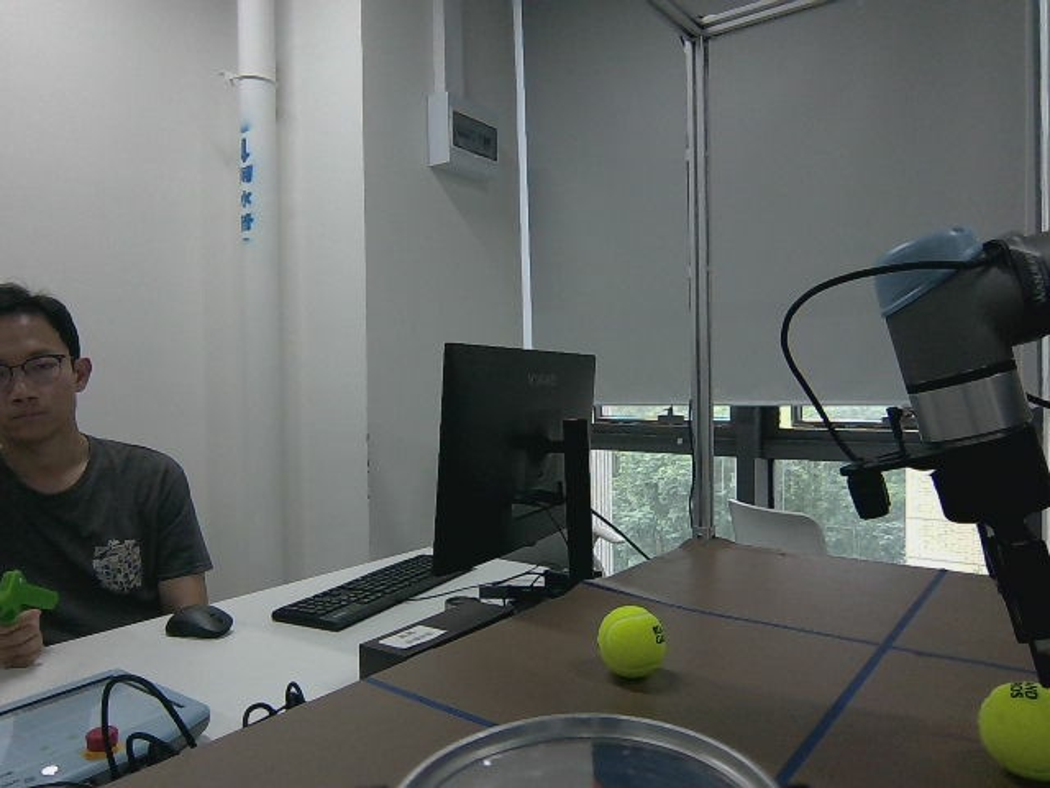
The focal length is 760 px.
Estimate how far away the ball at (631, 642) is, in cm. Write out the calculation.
True size: about 6.6 cm
Opposite edges: (631, 606), (631, 677)
Size in the image = 677 - 606 = 71 px
Distance = focal length * true size / size in the image = 760 * 6.6 / 71 = 70.6 cm
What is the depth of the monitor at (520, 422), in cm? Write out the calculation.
True size: about 31.5 cm
Opposite edges: (513, 550), (524, 350)
Size in the image = sqrt((524 - 513)^2 + (550 - 350)^2) = 200 px
Distance = focal length * true size / size in the image = 760 * 31.5 / 200 = 119.7 cm
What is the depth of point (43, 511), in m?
1.235
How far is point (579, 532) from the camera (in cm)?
120.2
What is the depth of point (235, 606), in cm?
136.2
